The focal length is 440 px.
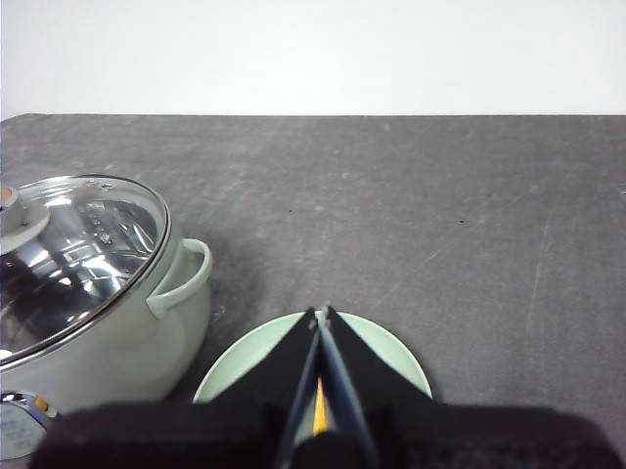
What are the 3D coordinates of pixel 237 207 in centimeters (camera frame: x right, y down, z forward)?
(-11.8, -3.6, 61.9)

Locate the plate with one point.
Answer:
(391,357)

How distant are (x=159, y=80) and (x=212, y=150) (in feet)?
0.73

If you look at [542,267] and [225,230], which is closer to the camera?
[542,267]

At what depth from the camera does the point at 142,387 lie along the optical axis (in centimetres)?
34.9

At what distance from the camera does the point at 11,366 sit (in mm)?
281

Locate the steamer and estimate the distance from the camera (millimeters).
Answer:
[108, 322], 308 millimeters

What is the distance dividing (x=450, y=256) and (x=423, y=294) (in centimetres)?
6.5

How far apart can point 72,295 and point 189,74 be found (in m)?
0.53

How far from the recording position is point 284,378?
0.285 ft

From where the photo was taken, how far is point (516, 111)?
0.71 meters

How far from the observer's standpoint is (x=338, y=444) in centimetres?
7.8

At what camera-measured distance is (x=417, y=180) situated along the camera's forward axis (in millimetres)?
614

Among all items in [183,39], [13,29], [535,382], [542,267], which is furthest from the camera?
[13,29]

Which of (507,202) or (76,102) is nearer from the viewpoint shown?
(507,202)

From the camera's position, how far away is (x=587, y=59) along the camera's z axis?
25.11 inches

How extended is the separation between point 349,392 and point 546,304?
0.41 meters

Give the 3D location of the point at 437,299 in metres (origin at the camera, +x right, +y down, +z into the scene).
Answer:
(0.120, 0.068, 0.452)

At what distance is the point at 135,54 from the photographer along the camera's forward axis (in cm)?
83.0
